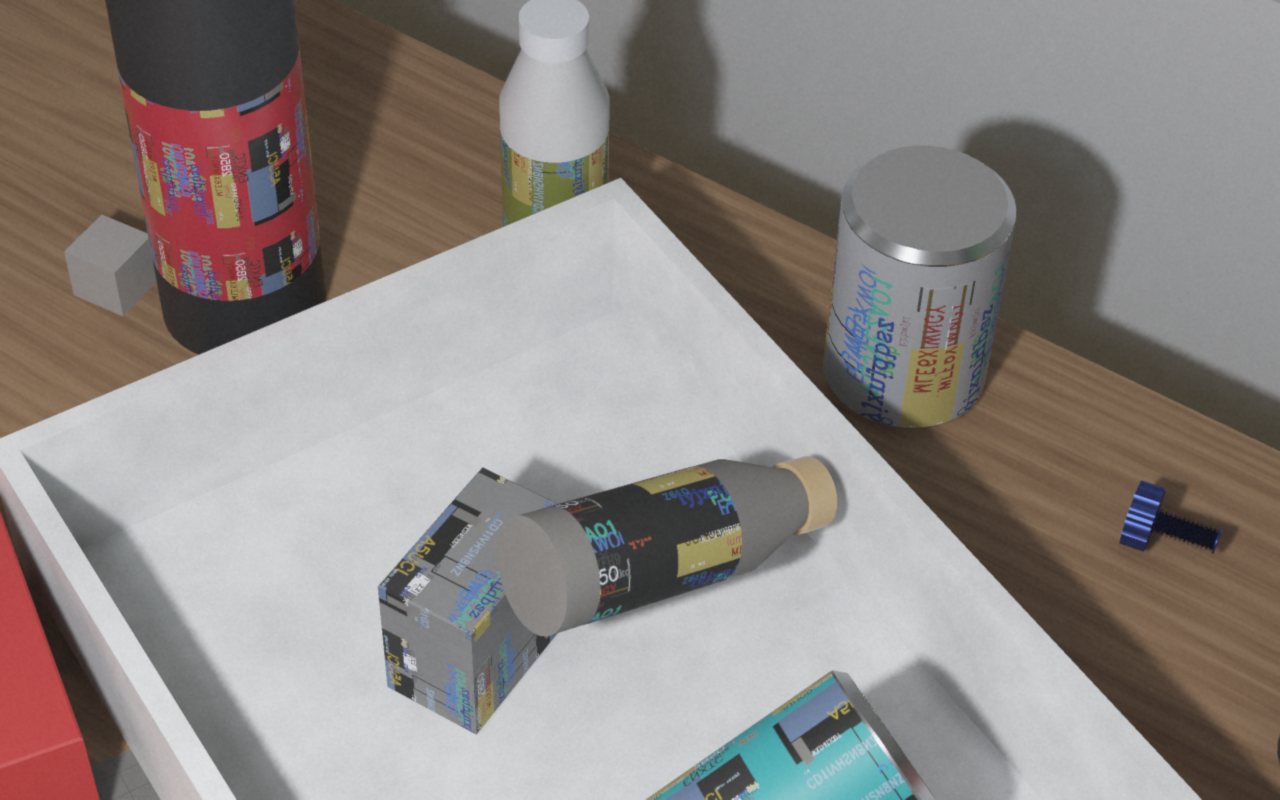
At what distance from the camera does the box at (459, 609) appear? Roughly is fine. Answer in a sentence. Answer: The box at (459, 609) is at a depth of 899 mm.
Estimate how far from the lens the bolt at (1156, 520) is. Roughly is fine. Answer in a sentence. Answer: Measured from the camera, the bolt at (1156, 520) is 1004 mm away.
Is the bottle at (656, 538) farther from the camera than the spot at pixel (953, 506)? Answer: No
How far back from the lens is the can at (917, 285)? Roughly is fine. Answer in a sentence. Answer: The distance between the lens and the can at (917, 285) is 990 mm.
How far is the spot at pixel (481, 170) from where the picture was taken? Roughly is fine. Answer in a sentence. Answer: The distance from the camera to the spot at pixel (481, 170) is 1171 mm.
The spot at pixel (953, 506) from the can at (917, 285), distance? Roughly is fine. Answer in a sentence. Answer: The estimated distance from the can at (917, 285) to the spot at pixel (953, 506) is 105 mm.
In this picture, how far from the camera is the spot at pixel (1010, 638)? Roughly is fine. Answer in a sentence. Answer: From the look of it, the spot at pixel (1010, 638) is 896 mm from the camera.
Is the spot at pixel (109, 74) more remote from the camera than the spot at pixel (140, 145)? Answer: Yes
